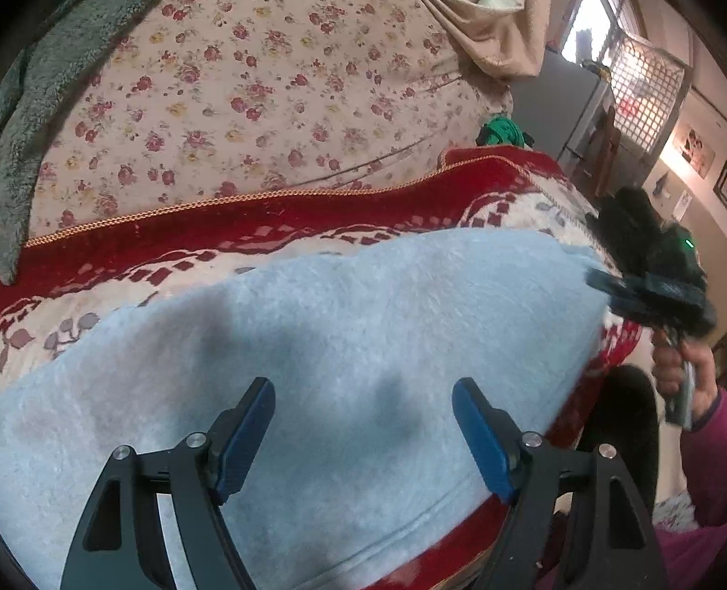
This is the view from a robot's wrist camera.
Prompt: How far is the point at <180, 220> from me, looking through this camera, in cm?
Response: 32 cm

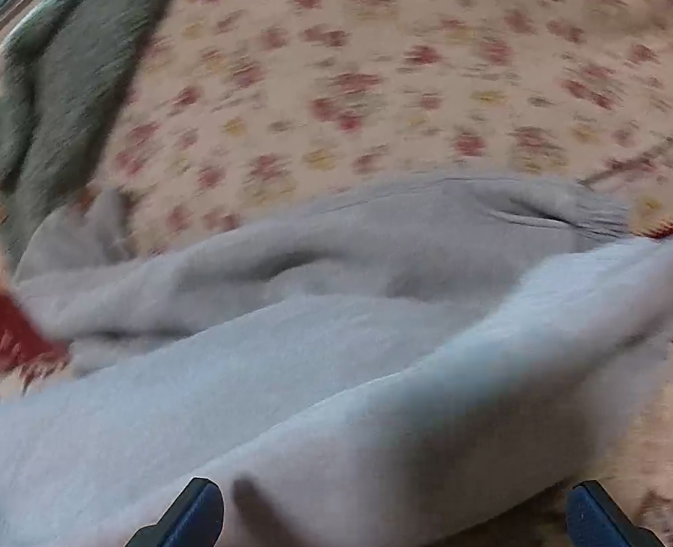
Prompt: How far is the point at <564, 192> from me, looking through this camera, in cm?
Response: 31 cm

